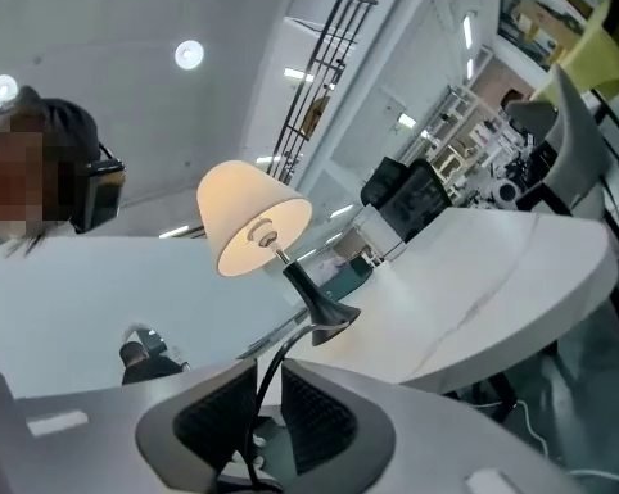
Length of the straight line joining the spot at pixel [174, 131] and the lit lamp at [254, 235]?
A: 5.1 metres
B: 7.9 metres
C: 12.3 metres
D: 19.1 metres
A
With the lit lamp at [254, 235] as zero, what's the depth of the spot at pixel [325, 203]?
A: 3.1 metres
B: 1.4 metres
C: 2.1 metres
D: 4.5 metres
D
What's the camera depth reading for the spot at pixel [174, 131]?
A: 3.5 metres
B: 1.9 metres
A
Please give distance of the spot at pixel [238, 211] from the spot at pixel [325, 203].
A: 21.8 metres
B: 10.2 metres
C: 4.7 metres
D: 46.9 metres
C
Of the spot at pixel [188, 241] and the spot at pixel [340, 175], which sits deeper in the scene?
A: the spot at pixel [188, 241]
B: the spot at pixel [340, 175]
B
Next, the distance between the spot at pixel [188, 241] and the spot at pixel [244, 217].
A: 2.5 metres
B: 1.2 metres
A
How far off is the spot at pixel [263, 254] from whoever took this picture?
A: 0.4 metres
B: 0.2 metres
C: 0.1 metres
A
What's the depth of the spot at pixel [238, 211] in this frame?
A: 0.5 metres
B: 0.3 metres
B
